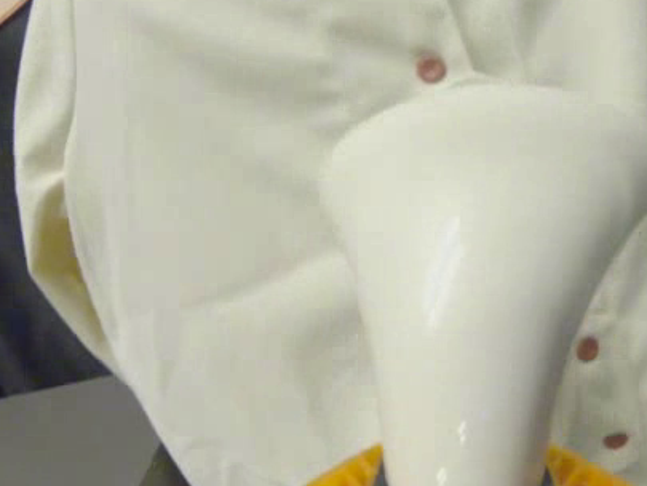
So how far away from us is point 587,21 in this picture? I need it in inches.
8.3 inches

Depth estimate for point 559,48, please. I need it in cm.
21.5 centimetres

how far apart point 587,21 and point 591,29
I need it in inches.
0.2 inches

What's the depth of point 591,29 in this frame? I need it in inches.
8.3 inches

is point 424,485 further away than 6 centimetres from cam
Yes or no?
yes

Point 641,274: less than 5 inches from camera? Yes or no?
no

